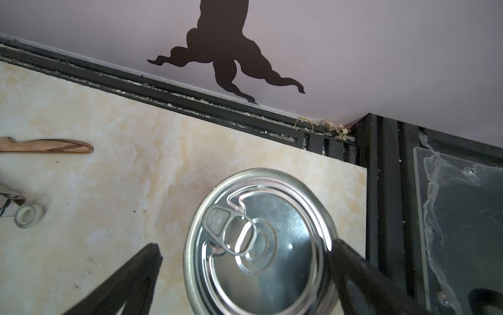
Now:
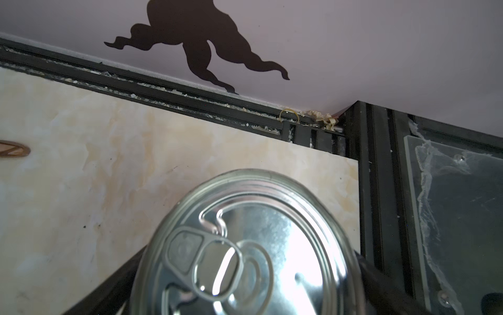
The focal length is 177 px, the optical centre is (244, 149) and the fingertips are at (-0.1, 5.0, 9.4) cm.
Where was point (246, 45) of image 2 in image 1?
[267, 64]
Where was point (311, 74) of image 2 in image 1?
[325, 89]
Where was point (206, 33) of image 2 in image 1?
[233, 55]
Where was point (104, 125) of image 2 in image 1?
[148, 130]
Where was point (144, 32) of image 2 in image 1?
[181, 52]
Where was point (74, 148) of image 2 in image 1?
[126, 148]
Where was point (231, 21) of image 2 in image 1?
[256, 46]
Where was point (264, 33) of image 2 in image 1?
[284, 56]
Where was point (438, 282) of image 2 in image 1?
[439, 282]
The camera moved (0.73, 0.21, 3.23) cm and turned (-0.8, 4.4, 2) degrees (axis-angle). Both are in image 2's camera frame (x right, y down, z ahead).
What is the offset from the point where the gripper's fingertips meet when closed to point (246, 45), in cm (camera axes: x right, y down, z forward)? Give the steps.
In image 1: (267, 64)
Lens distortion: small
Without the rotation = (267, 64) rotated by (0.8, -4.4, -2) degrees = (250, 61)
Shift in y = 61 − 45 = 16 px
Pixels from centre = 61 − 149 = -88 px
Depth = (focal length × move down − pixels from centre × move ahead) ÷ shift = (177 × 0.21 − (-88) × 3.23) ÷ 16 = (37.17 − (-284.24)) ÷ 16 = 321.41 ÷ 16 = 20.1 cm
Right of the camera ≈ 0.3 cm
Down from the camera ≈ -11.1 cm
From the fingertips = (right, down, depth) − fingertips = (0.3, -11.1, 20.1) − (-0.1, 5.0, 9.4) = (0.4, -16.1, 10.7) cm
Would the fingertips close on that exact spot? no
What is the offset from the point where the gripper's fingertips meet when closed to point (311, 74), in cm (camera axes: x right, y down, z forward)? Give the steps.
In image 1: (325, 89)
Lens distortion: small, but non-square pixels can throw off triangulation
Depth by eye ≈ 21.9 cm
Right of the camera ≈ 8.3 cm
Down from the camera ≈ -8.7 cm
From the fingertips = (right, down, depth) − fingertips = (8.3, -8.7, 21.9) − (-0.1, 5.0, 9.4) = (8.4, -13.7, 12.5) cm
Would the fingertips close on that exact spot? no
